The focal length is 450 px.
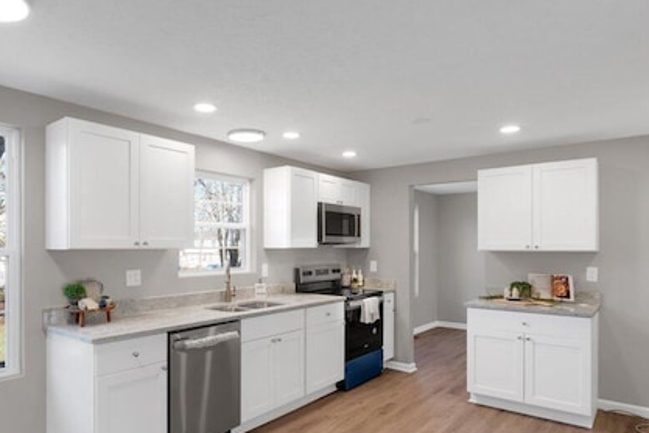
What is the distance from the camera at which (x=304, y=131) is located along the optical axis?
3.81 metres

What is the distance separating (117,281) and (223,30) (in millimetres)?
2024

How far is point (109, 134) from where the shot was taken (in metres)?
2.86

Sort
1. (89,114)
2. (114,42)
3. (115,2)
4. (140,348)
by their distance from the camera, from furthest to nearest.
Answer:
(89,114) → (140,348) → (114,42) → (115,2)

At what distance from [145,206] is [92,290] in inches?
26.7

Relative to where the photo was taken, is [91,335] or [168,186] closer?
[91,335]

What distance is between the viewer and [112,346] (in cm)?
244

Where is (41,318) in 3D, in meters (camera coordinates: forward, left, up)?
(2.69, 1.81, -0.65)

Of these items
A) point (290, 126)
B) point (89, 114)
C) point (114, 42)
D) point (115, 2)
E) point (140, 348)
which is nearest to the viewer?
point (115, 2)

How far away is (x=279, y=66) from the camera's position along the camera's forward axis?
244 cm

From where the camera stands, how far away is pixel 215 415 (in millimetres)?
3019

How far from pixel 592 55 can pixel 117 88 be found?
259 centimetres

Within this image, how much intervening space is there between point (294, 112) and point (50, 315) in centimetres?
214

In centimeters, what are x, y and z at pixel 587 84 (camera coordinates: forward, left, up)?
(287, -152, 76)

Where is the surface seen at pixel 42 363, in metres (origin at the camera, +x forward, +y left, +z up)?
(2.68, 1.81, -0.94)

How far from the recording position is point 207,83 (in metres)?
2.64

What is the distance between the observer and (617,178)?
14.0ft

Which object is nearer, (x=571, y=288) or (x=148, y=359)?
(x=148, y=359)

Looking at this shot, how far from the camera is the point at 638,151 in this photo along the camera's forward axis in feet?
13.8

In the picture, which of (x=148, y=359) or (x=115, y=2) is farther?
(x=148, y=359)

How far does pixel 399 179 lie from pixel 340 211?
884mm

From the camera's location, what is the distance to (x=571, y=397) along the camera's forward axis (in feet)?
12.2

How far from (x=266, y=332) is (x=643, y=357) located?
10.5 ft
